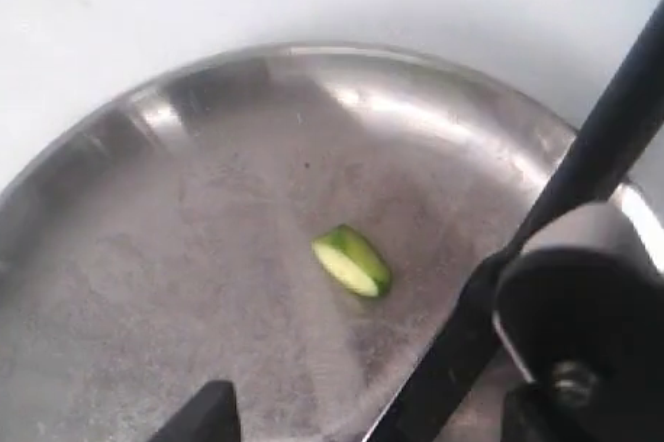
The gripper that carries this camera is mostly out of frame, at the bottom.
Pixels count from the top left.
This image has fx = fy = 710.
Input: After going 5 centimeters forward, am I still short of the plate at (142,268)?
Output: yes
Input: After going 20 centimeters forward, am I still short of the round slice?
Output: no
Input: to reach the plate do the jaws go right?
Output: no
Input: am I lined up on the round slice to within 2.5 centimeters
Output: yes
